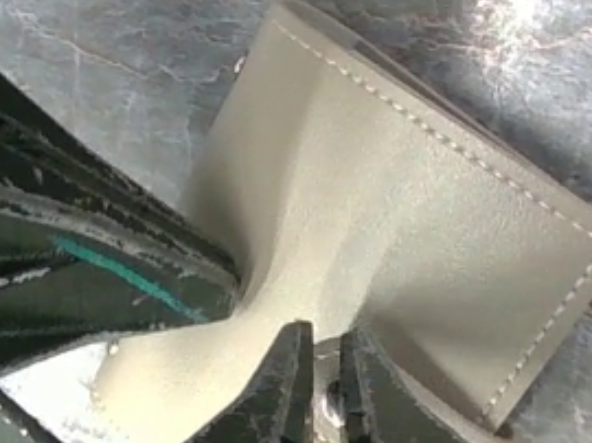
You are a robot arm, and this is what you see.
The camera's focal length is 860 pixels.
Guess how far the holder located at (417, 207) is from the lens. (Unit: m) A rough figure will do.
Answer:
0.15 m
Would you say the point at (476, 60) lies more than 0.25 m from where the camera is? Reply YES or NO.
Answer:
NO
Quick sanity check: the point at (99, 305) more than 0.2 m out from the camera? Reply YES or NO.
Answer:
NO
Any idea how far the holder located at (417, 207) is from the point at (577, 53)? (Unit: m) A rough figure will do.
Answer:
0.04 m
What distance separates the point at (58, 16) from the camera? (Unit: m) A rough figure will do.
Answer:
0.21 m
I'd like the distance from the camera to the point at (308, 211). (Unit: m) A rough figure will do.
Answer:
0.16 m
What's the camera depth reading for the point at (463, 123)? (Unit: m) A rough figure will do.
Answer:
0.15 m
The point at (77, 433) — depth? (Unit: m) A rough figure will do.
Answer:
0.23 m
